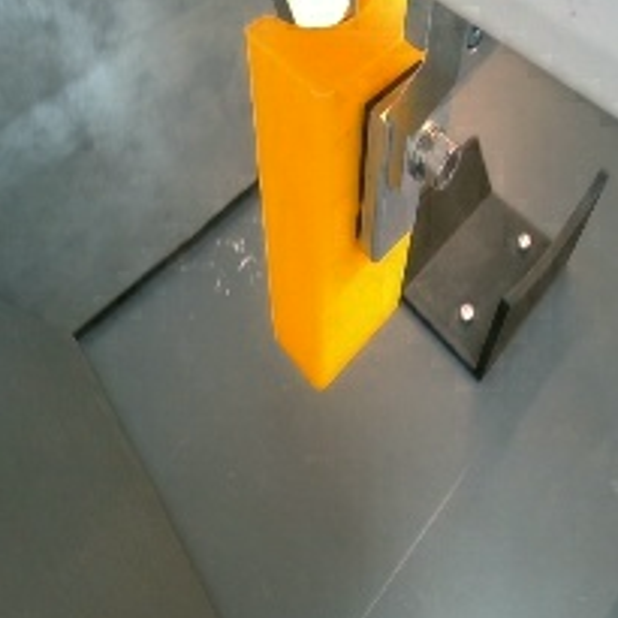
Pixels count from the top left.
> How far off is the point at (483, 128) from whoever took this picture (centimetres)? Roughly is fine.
The depth is 45 cm.
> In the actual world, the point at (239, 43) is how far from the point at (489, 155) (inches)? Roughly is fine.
approx 9 in
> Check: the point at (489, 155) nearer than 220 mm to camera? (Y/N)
N.
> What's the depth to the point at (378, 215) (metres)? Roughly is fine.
Maybe 0.14 m.
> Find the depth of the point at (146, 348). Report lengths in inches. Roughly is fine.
I'd say 14 in.
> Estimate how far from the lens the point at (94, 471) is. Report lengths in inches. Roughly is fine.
11 in.
